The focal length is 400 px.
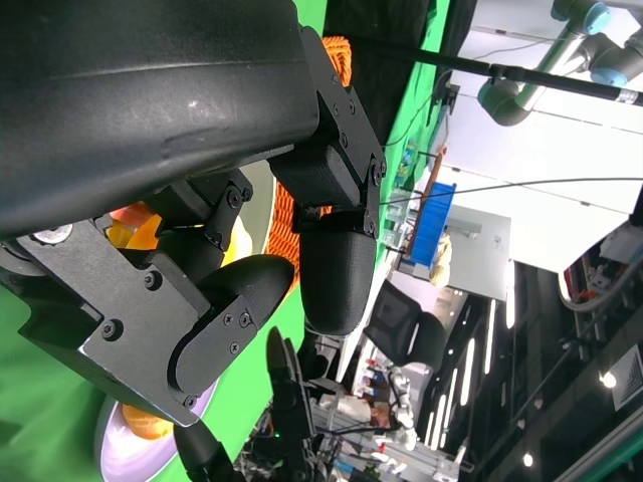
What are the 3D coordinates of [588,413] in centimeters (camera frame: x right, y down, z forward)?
(255.9, 168.5, 382.4)

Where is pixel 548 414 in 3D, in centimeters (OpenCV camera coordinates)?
(243.1, 190.5, 430.5)

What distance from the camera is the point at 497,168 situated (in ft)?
6.883

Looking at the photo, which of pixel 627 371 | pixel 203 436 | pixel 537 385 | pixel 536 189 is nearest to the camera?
pixel 203 436

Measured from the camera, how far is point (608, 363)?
12.285ft

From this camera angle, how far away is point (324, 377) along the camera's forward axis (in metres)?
3.333

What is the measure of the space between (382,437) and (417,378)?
107.80 inches

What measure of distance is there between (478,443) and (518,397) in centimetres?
83.9

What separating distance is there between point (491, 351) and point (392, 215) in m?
5.004

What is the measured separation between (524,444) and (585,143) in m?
4.015

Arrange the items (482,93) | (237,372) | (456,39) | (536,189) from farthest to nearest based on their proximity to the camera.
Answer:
(536,189) > (482,93) > (456,39) > (237,372)

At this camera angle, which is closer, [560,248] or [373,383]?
[560,248]

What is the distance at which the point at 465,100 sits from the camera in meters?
1.945

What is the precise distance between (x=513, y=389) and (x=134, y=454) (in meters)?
5.719

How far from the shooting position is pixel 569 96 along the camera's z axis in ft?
6.039

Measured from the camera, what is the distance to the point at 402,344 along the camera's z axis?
7.003 feet

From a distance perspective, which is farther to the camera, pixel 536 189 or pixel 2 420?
pixel 536 189

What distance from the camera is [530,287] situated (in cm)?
526.7

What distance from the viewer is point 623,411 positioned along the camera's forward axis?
3.404 meters

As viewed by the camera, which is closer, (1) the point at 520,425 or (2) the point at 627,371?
(2) the point at 627,371

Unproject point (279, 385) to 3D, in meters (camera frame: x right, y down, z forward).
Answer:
(-0.033, 0.096, 0.265)

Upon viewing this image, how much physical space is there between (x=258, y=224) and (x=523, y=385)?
18.208 ft

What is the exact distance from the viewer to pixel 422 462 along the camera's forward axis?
268.0 cm
